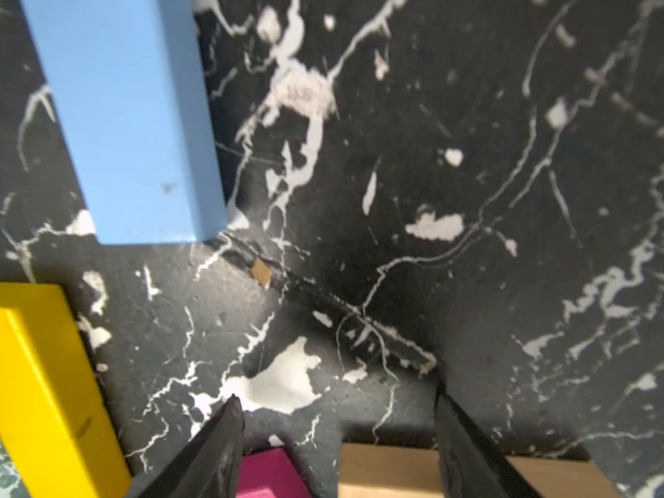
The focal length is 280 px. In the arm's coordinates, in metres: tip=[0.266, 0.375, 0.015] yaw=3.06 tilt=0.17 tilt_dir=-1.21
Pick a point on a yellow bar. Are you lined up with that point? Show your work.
Yellow bar: at (18, 348)
Where the gripper would land: (343, 402)
Gap right in the picture ≈ -0.098 m
Gap up in the picture ≈ 0.024 m
Picture right, in the arm's axes = (cos(yaw), sin(yaw)) = (cos(3.06), sin(3.06)) = (-0.997, 0.082)
Picture up, in the arm's axes = (-sin(yaw), cos(yaw)) = (-0.082, -0.997)
Move = gap right · picture right + gap up · picture up = -0.098 · (-0.997, 0.082) + 0.024 · (-0.082, -0.997) = (0.096, -0.032) m
Goal = tip + move = (0.266, 0.375) + (0.096, -0.032) = (0.362, 0.343) m
Length of the move = √(0.096² + (-0.032)²) = 0.101 m
Lined up (within 0.02 m)? 0.101 ≥ 0.02, so no
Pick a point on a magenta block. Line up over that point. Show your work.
Magenta block: at (267, 472)
Where the gripper would land: (343, 402)
Gap right in the picture ≈ -0.026 m
Gap up in the picture ≈ -0.025 m
Picture right, in the arm's axes = (cos(yaw), sin(yaw)) = (cos(3.06), sin(3.06)) = (-0.997, 0.082)
Picture up, in the arm's axes = (-sin(yaw), cos(yaw)) = (-0.082, -0.997)
Move = gap right · picture right + gap up · picture up = -0.026 · (-0.997, 0.082) + (-0.025) · (-0.082, -0.997) = (0.028, 0.023) m
Goal = tip + move = (0.266, 0.375) + (0.028, 0.023) = (0.294, 0.398) m
Length of the move = √(0.028² + 0.023²) = 0.036 m
Lined up to begin with (within 0.02 m)? 0.036 ≥ 0.02, so no
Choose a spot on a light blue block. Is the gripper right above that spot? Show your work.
Light blue block: at (118, 50)
Where the gripper would land: (343, 402)
Gap right in the picture ≈ -0.045 m
Gap up in the picture ≈ 0.096 m
Picture right, in the arm's axes = (cos(yaw), sin(yaw)) = (cos(3.06), sin(3.06)) = (-0.997, 0.082)
Picture up, in the arm's axes = (-sin(yaw), cos(yaw)) = (-0.082, -0.997)
Move = gap right · picture right + gap up · picture up = -0.045 · (-0.997, 0.082) + 0.096 · (-0.082, -0.997) = (0.037, -0.099) m
Goal = tip + move = (0.266, 0.375) + (0.037, -0.099) = (0.303, 0.276) m
Length of the move = √(0.037² + (-0.099)²) = 0.106 m
Lined up (within 0.02 m)? 0.106 ≥ 0.02, so no
